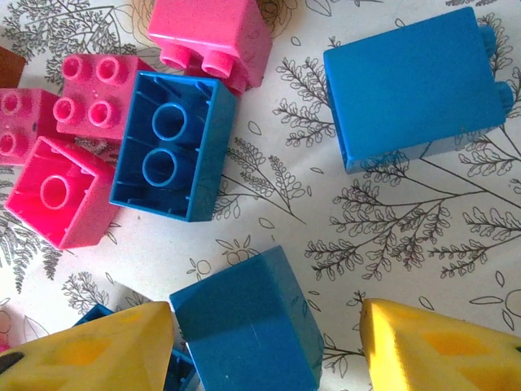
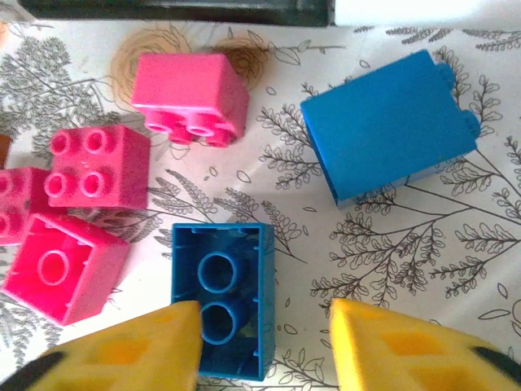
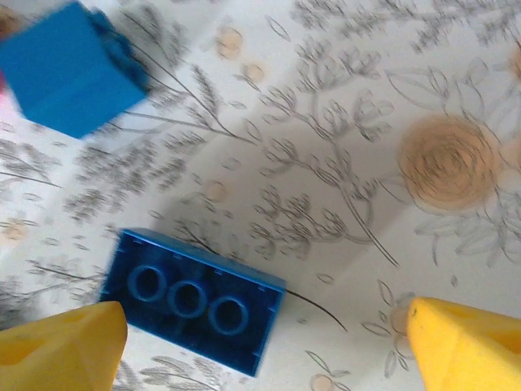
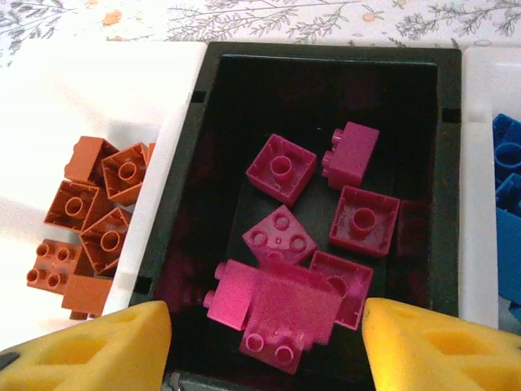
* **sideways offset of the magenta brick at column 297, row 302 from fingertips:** right: 17 millimetres
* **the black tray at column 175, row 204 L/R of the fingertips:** left
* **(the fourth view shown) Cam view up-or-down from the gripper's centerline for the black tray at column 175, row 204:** up
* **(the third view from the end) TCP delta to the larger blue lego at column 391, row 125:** right: 34 millimetres, up: 52 millimetres and forward: 18 millimetres
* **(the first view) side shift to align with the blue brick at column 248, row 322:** left: 5 millimetres
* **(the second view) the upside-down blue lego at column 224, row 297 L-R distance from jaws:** left: 14 millimetres
